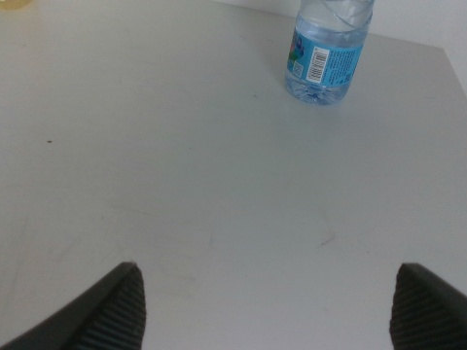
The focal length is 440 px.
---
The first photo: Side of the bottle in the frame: right.
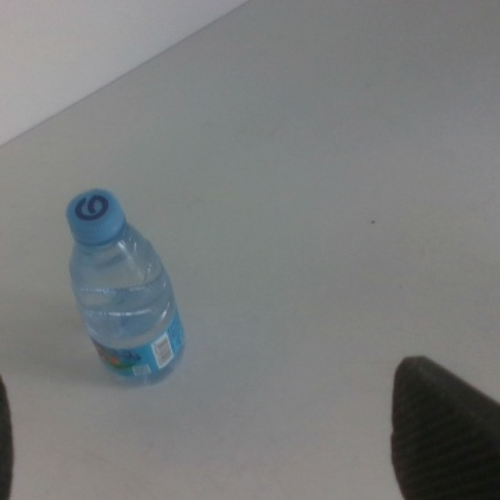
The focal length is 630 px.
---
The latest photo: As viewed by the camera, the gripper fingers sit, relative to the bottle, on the right.
